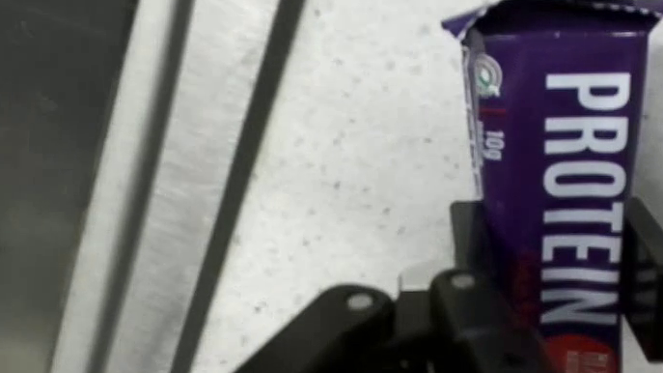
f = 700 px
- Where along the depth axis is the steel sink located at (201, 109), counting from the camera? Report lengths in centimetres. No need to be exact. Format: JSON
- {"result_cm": 22}
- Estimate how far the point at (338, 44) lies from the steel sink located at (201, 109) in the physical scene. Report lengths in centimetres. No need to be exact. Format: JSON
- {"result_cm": 5}
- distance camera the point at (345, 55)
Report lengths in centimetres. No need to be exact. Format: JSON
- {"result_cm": 21}
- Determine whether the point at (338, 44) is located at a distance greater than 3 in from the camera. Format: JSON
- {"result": true}
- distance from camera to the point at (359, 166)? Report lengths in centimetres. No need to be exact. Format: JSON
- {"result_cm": 21}
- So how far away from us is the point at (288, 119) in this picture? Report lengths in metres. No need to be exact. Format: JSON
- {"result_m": 0.22}
